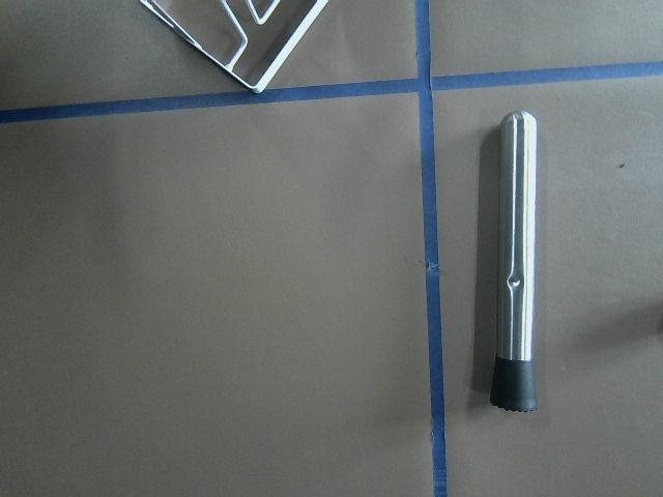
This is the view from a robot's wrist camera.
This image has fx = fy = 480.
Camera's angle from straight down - 5°
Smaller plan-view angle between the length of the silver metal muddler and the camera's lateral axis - 88°
